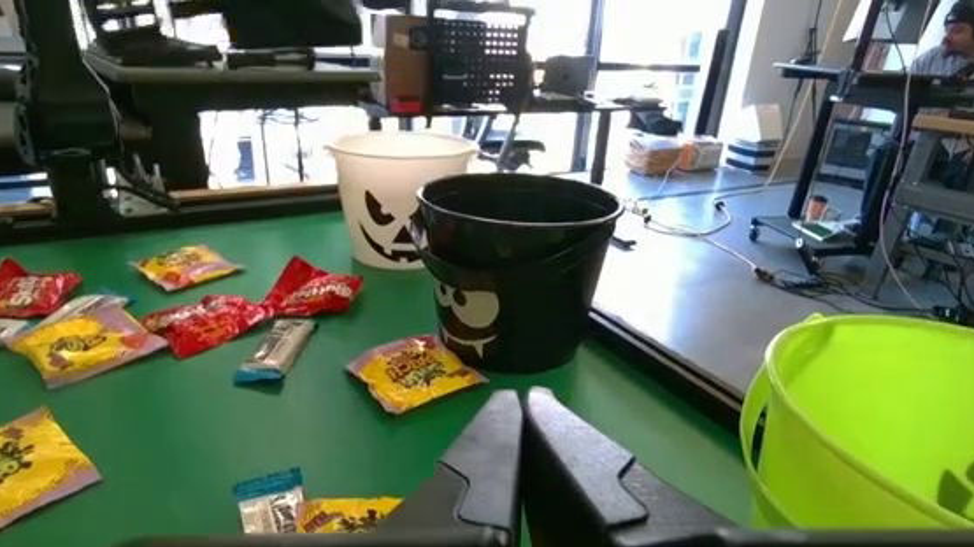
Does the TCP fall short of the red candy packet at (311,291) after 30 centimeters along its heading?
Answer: Yes
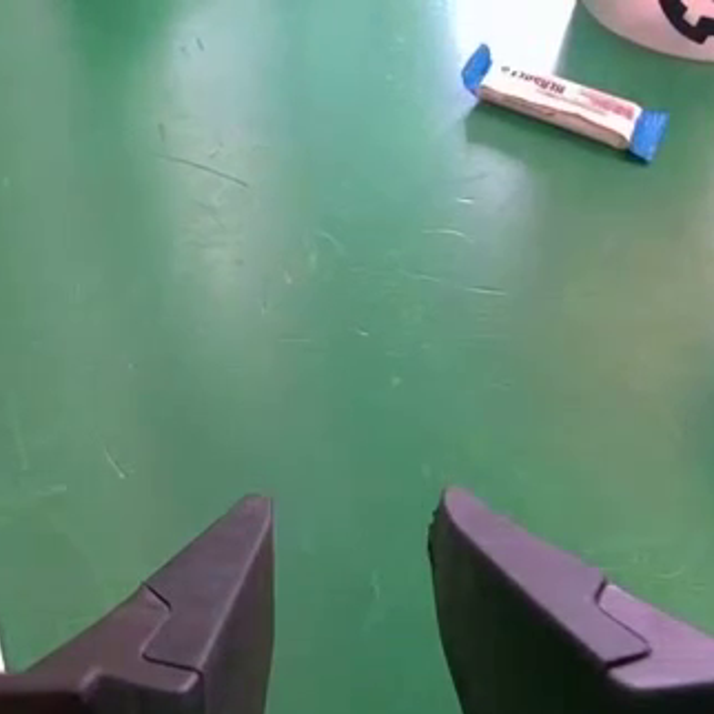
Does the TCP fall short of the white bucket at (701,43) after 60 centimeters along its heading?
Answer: No
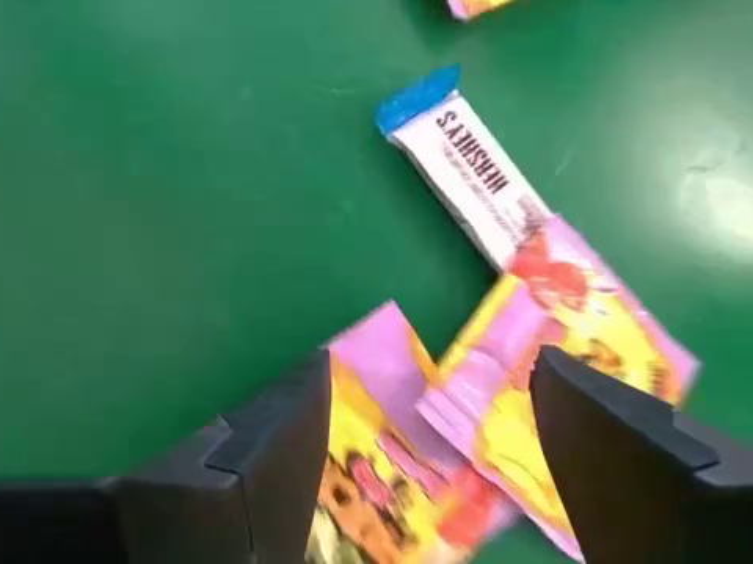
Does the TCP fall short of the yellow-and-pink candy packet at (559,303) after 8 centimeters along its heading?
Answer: No
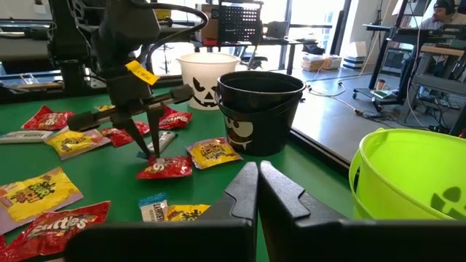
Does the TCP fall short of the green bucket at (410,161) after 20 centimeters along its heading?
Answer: No
